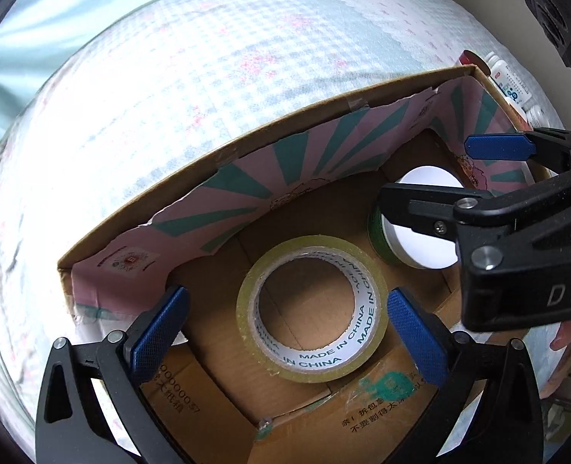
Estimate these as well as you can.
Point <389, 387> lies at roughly one hundred seventeen millimetres from the camera.
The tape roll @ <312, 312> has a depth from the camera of one hundred seventy-one millimetres.
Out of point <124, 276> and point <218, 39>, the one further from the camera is point <218, 39>.
